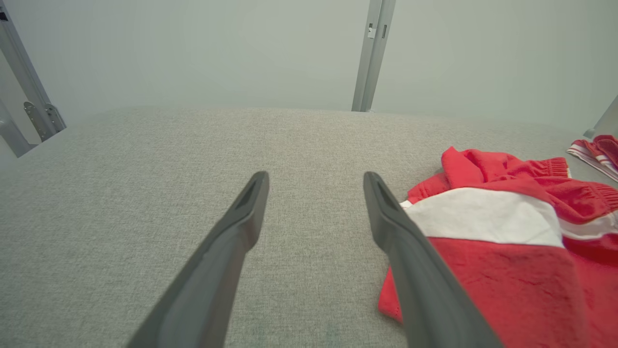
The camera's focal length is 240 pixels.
Point <240, 139> appears at a camera distance of 33.2 cm.
From point <240, 139> to point <72, 249> it is 20.7 cm.
The image puts point <72, 249> at a depth of 18.7 cm.
The image puts point <296, 160> at a depth of 29.7 cm.
Relative to the camera, point <69, 299> sits at a depth of 15.8 cm.
